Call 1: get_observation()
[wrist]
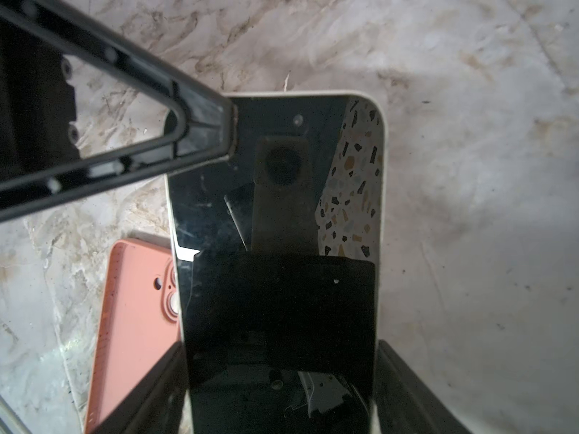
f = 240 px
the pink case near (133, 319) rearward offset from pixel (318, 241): 86 mm
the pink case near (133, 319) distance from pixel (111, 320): 23 mm
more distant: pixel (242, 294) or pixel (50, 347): Pixel (50, 347)
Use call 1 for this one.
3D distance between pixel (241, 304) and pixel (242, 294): 3 mm
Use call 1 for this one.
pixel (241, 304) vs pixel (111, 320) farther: Pixel (111, 320)
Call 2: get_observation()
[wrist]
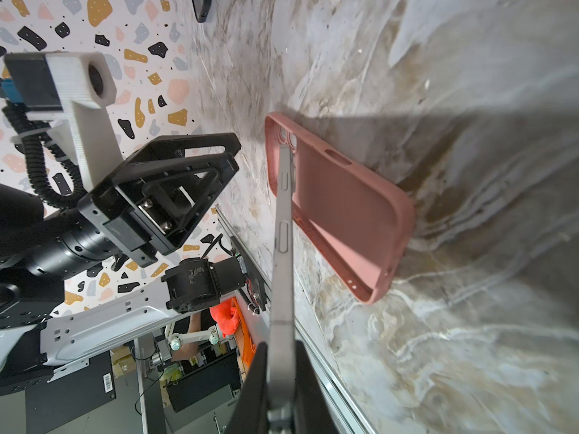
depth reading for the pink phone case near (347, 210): 150 mm
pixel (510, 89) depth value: 73 mm
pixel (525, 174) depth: 75 mm
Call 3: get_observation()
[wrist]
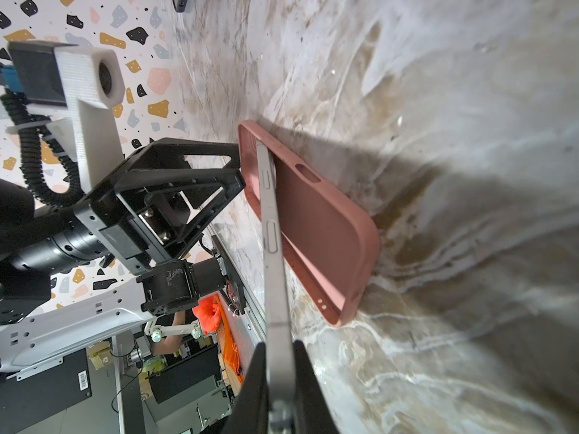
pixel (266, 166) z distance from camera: 131 mm
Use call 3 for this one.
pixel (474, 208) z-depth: 71 mm
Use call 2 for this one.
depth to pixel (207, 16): 323 mm
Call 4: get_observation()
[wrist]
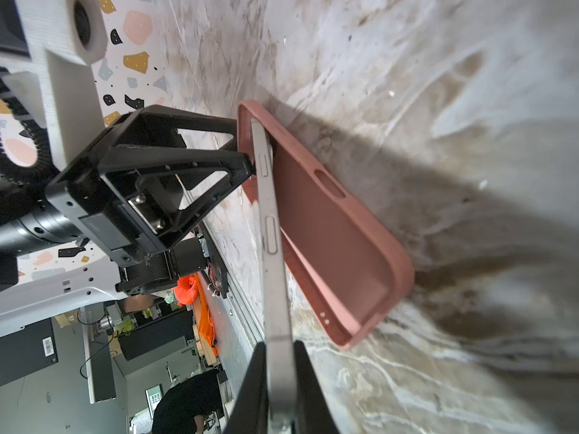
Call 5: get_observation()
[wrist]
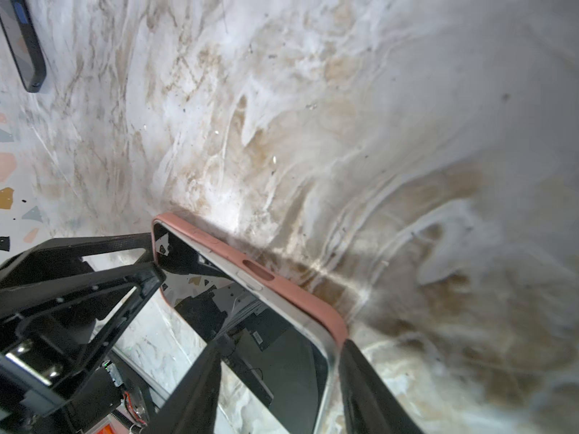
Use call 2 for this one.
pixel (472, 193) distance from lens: 89 mm
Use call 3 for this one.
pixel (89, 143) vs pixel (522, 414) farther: Pixel (89, 143)
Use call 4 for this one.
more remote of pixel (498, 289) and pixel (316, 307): Pixel (316, 307)
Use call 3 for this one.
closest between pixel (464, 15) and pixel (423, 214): Pixel (464, 15)
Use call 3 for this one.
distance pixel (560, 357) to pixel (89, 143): 237 mm
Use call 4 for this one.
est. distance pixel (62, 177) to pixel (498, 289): 193 mm
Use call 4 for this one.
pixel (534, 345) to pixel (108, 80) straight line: 729 mm
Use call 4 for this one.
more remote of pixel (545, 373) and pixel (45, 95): Pixel (45, 95)
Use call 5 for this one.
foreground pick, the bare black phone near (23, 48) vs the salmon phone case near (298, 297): The salmon phone case
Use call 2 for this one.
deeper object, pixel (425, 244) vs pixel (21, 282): Pixel (21, 282)
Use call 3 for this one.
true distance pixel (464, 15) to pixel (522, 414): 105 mm
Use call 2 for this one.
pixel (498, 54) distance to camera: 73 mm
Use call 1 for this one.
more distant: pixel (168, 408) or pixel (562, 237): Pixel (562, 237)
